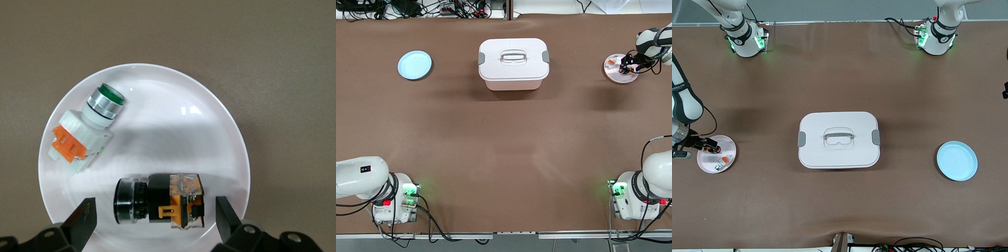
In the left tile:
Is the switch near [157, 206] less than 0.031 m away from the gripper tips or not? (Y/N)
Y

